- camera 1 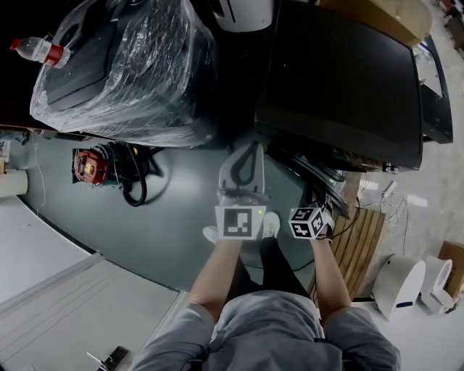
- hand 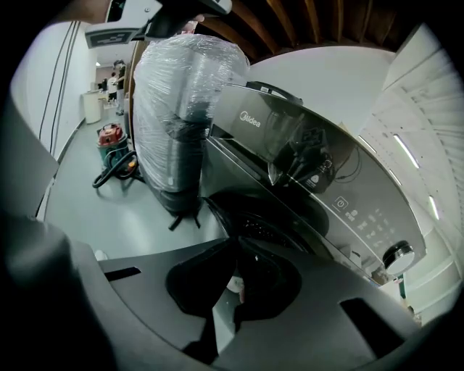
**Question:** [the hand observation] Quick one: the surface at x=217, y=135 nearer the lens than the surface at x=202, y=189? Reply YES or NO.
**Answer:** YES.

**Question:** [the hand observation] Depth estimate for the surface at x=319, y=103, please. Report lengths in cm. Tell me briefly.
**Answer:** Approximately 89.0 centimetres.

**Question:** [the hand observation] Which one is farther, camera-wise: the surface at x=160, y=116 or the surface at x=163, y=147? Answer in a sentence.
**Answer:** That's the surface at x=163, y=147.

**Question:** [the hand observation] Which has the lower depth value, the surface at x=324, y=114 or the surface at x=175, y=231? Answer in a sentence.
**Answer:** The closer one is the surface at x=175, y=231.

